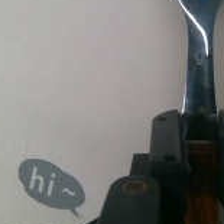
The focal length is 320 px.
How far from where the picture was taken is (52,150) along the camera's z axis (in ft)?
0.460

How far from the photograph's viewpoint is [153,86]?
0.122 metres

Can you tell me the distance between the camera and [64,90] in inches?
5.38

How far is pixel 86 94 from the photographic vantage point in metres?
0.133

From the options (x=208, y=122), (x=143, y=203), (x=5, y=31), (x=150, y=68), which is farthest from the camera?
(x=5, y=31)

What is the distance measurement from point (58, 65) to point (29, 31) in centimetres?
2.0

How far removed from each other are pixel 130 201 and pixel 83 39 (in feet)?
0.277

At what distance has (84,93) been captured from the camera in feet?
0.437

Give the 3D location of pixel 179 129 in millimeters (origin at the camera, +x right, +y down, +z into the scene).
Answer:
(19, 5, 84)

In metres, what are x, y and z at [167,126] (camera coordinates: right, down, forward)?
(0.015, 0.004, 0.086)

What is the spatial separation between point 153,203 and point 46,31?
0.098m

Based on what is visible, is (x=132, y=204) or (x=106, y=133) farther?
(x=106, y=133)

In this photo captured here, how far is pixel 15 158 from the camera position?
0.483ft

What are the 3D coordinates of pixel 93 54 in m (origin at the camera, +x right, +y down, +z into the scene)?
(-0.007, -0.023, 0.131)

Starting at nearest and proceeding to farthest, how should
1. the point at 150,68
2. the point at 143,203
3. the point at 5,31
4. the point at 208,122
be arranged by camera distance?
the point at 143,203, the point at 208,122, the point at 150,68, the point at 5,31

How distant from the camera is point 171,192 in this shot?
2.78 inches

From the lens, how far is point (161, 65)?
0.121 m

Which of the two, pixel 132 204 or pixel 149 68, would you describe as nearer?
pixel 132 204

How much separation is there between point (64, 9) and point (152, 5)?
3.7 centimetres

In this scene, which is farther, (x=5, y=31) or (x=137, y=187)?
(x=5, y=31)

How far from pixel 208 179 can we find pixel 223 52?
0.168 ft

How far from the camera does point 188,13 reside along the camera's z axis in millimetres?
89

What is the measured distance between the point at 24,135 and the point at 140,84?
5.7 cm
